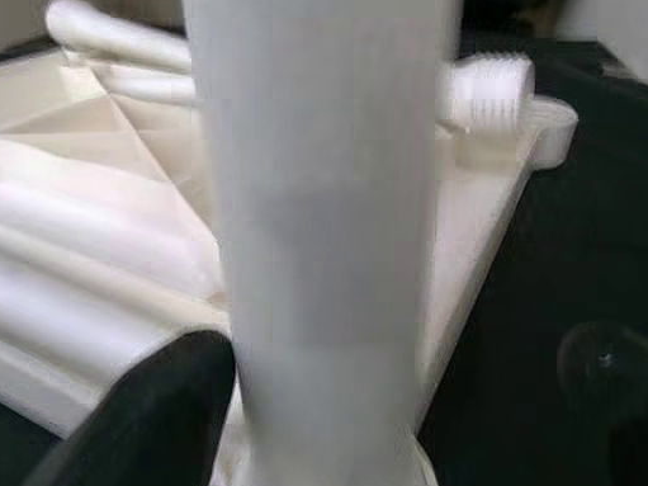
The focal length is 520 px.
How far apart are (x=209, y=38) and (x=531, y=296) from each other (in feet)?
0.873

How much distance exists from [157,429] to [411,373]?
0.044 meters

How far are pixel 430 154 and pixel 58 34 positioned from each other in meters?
0.438

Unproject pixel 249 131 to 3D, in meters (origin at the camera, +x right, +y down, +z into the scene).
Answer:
(-0.009, -0.014, 0.064)

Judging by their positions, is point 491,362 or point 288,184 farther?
point 491,362

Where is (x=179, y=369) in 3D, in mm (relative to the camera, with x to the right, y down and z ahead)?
(-21, 18, 75)

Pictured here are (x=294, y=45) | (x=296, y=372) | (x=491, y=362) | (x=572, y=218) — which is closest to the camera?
(x=294, y=45)

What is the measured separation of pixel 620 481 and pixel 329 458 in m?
0.047

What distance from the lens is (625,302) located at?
283mm

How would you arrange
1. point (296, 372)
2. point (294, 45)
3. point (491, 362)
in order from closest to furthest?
1. point (294, 45)
2. point (296, 372)
3. point (491, 362)

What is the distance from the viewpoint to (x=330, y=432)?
8.7 centimetres

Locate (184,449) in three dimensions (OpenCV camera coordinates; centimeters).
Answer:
(-1.9, 2.9, 7.4)

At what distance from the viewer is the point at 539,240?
0.331 m

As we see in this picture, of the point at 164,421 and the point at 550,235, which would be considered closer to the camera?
the point at 164,421

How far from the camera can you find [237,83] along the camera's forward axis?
0.063 m

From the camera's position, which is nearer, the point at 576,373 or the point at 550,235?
the point at 576,373

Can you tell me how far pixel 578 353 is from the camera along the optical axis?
8.8cm

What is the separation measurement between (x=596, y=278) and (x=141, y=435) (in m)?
0.301

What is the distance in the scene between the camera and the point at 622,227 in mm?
343

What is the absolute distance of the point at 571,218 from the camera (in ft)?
1.155

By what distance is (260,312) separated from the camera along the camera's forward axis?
0.257 ft

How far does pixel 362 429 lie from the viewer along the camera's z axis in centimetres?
8.9

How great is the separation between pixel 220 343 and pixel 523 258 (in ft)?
0.885
